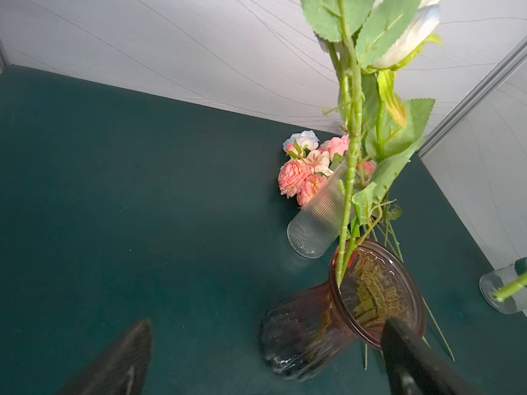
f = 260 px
- Forward gap along the gripper's pointing direction between gripper tips and the coral bloom near [294, 172]?
(A) 75.9 centimeters (B) 40.7 centimeters
- (B)
- How far is it, along the gripper's heading, from the fingertips to the vase near [314, 324]?
(A) 25.9 centimeters (B) 12.2 centimeters
- (B)
- How far do the fingertips need to slide left or right to match up with the coral bloom near [294, 172]?
(A) right by 5.6 centimeters (B) left by 5.6 centimeters
- (A)
